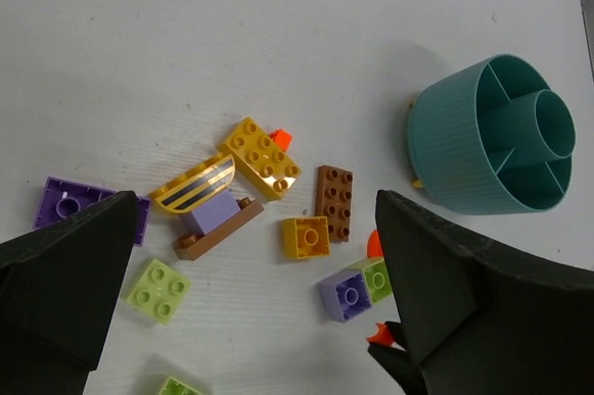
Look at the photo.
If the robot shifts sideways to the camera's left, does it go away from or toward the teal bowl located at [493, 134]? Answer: away from
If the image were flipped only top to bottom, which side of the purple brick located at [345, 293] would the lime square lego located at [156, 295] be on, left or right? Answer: left
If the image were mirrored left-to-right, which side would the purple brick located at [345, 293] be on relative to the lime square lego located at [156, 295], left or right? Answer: left
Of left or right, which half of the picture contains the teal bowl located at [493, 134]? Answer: right
